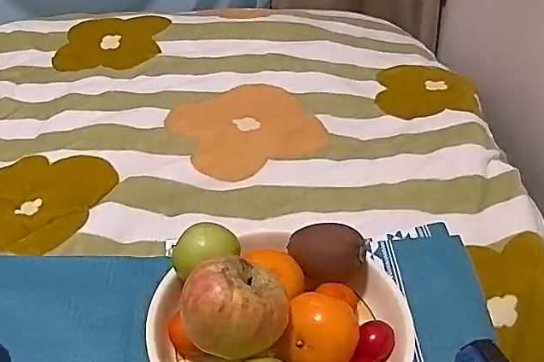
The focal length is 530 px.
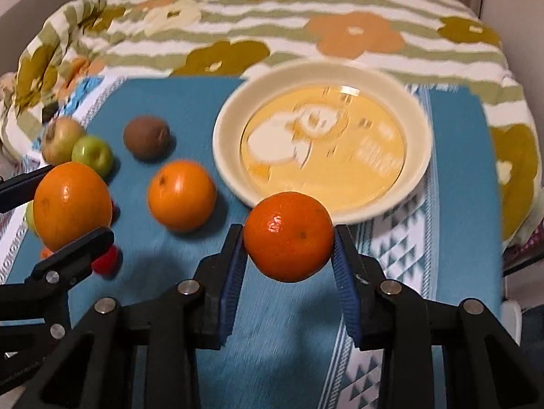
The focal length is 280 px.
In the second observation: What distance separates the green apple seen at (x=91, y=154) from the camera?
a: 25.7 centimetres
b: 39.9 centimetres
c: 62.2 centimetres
a

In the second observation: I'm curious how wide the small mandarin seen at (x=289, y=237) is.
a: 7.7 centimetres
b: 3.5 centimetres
b

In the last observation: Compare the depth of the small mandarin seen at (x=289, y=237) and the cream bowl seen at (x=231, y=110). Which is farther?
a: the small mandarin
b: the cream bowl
b

